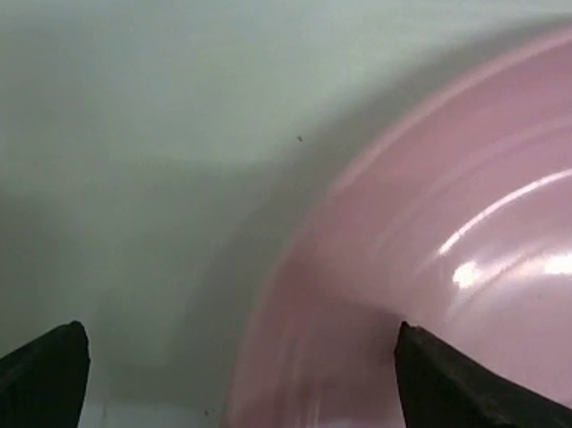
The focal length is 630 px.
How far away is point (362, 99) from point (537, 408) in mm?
80

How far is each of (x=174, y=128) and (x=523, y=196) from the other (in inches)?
3.24

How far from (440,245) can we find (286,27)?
6.1 centimetres

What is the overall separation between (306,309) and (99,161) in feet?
0.197

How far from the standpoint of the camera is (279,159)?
0.147 metres

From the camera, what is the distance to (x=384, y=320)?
14.7 centimetres

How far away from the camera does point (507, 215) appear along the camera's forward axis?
5.75 inches

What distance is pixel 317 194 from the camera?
14.7 centimetres

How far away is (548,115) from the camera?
14.4 cm

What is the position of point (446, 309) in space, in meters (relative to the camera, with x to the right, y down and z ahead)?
(0.038, 0.023, 0.148)

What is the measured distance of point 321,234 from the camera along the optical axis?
138 mm

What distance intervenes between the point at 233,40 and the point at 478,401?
9.5 centimetres

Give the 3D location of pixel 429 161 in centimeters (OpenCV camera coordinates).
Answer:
(3.2, -1.2, 14.4)

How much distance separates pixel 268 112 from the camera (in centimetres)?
14.6

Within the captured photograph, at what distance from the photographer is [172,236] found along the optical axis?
0.149m

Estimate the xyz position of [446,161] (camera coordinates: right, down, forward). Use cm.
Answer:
(3.7, -1.2, 14.5)

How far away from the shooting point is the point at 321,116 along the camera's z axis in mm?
146
